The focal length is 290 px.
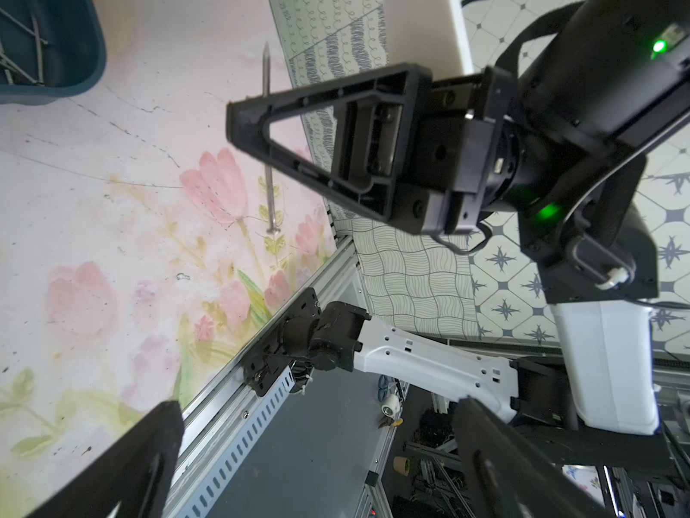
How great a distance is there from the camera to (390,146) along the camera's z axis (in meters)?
0.133

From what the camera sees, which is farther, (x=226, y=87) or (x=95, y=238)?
(x=226, y=87)

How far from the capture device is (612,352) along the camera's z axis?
24.6cm

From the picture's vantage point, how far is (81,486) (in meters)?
0.059

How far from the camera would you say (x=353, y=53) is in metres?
0.558

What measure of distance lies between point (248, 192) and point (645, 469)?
0.523 metres

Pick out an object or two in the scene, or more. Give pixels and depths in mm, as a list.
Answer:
- thin dark grey metal nail [266, 71]: 473 mm

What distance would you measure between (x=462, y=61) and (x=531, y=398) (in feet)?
1.173

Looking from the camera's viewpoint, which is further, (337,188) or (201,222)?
(201,222)

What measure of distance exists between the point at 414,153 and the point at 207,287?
0.334 metres

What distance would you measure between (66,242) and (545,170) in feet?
1.270

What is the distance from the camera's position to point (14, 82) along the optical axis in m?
0.214

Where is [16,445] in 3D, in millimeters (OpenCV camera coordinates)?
(-270, 144, 217)

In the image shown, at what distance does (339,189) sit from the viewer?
136 mm

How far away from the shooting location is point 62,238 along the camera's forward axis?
0.245 meters

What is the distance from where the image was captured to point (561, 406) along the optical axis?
333 millimetres

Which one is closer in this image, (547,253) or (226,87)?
(547,253)

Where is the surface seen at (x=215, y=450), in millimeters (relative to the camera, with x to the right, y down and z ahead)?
(-173, 237, 375)
